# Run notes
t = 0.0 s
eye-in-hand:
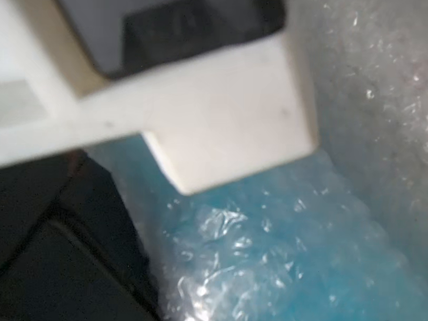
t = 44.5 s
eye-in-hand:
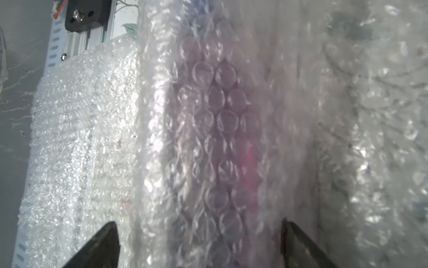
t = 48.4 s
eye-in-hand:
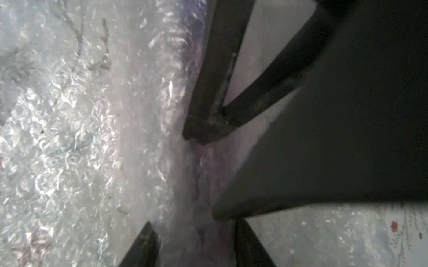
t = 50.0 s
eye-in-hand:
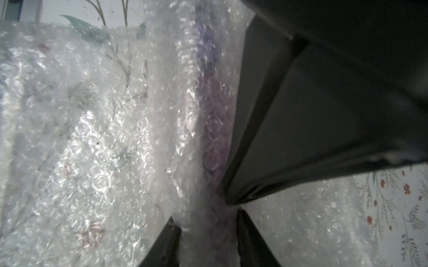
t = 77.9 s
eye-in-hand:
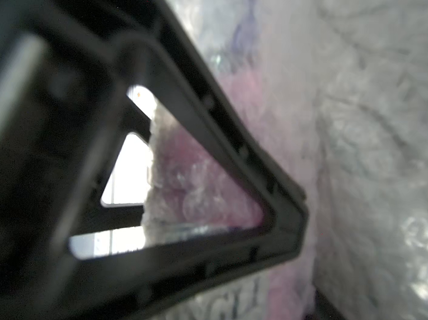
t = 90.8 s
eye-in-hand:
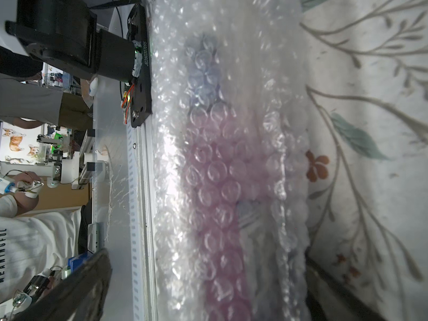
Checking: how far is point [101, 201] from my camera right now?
514 mm
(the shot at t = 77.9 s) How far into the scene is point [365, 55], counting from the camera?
77 mm
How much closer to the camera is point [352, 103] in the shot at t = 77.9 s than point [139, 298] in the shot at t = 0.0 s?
39 mm
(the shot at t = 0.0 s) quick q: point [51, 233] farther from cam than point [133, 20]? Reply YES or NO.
YES
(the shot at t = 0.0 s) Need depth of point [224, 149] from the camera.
60 mm
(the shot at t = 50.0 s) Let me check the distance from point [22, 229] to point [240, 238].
143 mm
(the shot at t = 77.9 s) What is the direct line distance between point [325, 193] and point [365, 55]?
53 mm
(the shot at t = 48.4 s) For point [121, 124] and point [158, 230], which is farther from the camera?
point [121, 124]
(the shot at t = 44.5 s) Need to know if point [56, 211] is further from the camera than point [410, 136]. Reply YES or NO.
YES
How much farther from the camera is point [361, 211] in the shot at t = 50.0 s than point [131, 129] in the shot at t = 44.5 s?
33 mm
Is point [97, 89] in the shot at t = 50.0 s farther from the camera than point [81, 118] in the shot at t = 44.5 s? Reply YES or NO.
NO
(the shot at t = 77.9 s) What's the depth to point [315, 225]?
88 mm
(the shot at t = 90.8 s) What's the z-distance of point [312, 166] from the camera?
102 mm
